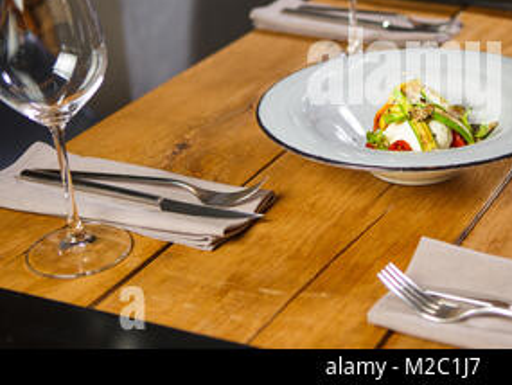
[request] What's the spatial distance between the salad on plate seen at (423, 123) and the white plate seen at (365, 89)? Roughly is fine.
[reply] I get 13cm.
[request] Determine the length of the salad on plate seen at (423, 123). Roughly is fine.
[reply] 10cm.
